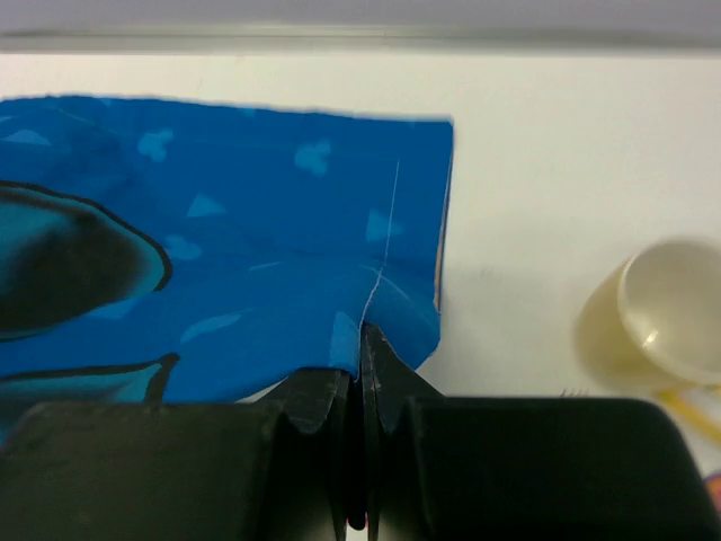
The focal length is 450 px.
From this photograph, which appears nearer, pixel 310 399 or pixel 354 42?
pixel 310 399

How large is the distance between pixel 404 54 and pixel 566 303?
28.2 centimetres

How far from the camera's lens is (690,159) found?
37.1 cm

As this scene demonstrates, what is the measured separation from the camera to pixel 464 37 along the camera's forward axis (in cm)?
44.2

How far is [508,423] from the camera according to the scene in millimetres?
33

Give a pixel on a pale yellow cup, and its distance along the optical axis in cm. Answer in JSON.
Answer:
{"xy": [665, 310], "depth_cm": 30.7}

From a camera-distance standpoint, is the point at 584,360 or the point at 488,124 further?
the point at 488,124

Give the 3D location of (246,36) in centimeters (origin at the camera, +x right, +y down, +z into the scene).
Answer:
(-11.7, -24.6, 46.7)

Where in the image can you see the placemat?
(249, 215)

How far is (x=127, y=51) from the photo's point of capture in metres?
0.473

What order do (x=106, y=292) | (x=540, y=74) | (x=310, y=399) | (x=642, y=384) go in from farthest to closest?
1. (x=540, y=74)
2. (x=642, y=384)
3. (x=106, y=292)
4. (x=310, y=399)

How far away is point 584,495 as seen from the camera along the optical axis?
0.097 feet

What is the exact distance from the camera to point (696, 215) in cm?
35.2

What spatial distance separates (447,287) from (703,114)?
0.282m

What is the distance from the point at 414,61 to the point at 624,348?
0.322 m

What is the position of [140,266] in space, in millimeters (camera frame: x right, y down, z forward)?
(-105, -1, 214)

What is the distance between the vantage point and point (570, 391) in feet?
1.023

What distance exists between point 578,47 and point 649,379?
324mm

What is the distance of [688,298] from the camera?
0.283 metres
